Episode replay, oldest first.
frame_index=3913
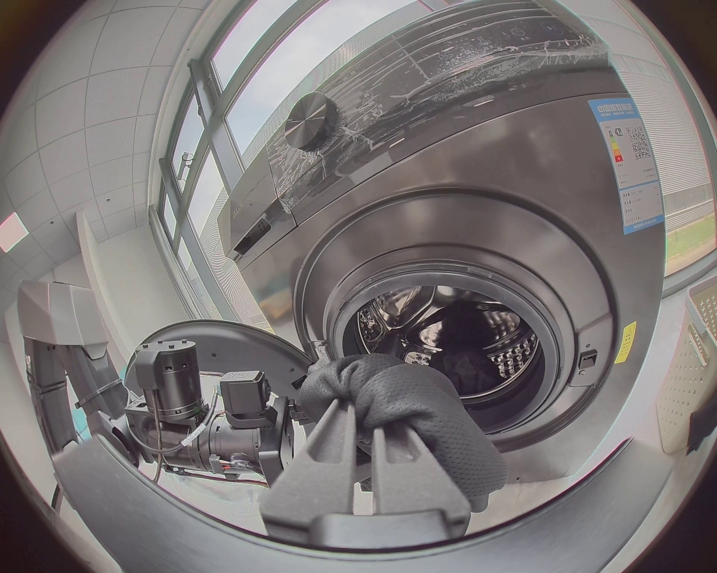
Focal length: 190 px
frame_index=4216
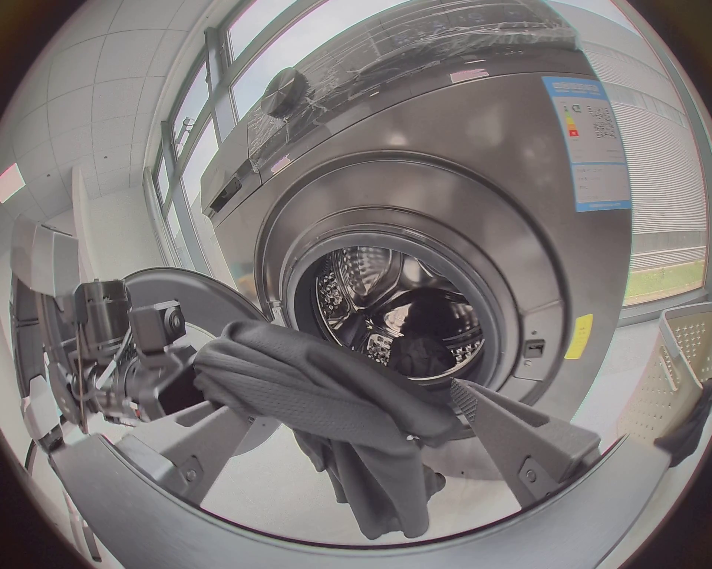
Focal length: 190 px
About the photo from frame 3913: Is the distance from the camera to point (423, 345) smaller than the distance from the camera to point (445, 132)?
No.
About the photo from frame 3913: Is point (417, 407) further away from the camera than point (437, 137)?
No.
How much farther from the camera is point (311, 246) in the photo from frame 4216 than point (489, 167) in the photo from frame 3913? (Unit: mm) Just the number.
120
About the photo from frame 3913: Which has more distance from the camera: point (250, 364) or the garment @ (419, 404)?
point (250, 364)
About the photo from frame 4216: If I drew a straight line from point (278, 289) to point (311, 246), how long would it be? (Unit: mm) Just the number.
123
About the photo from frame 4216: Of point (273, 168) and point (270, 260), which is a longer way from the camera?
point (270, 260)
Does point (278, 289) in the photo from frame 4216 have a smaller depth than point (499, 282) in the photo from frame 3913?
No.
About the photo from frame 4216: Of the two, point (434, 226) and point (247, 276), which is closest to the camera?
point (434, 226)
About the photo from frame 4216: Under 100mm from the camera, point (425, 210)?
No.
